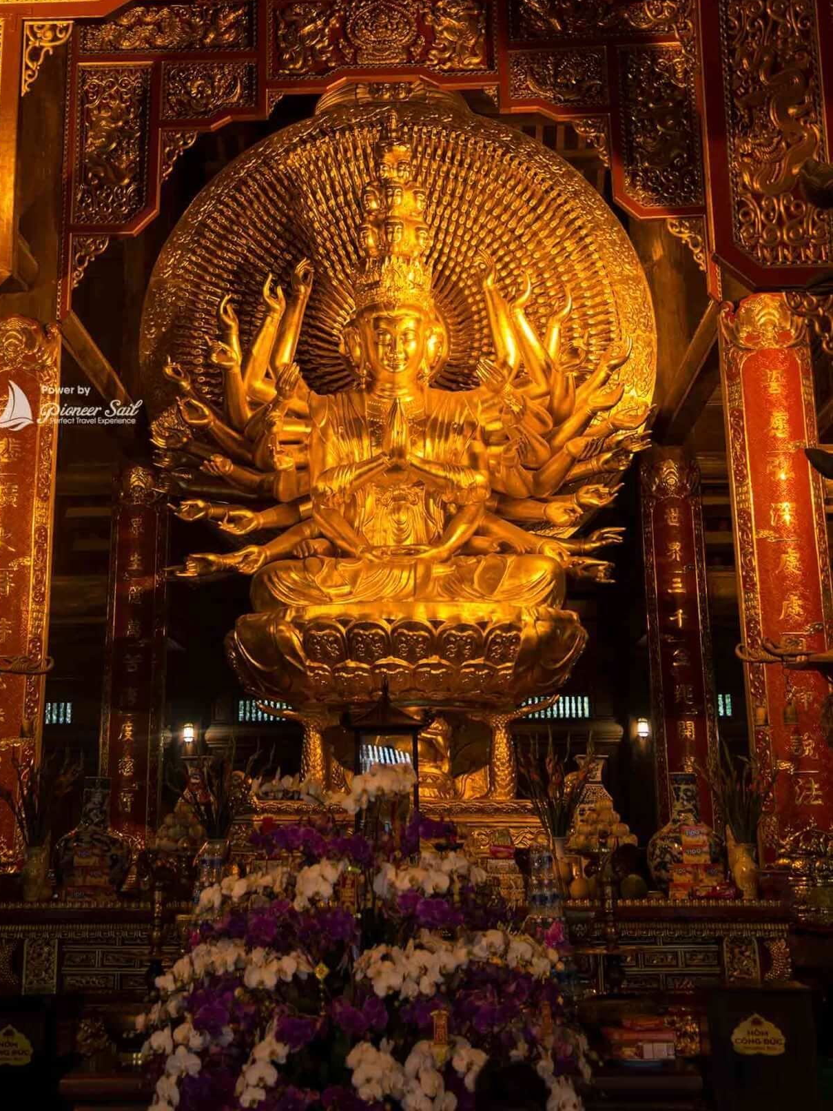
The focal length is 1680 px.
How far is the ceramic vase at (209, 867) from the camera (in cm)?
464.8
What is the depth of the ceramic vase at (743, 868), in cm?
533.6
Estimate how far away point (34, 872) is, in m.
5.395
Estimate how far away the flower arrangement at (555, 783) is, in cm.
535.9
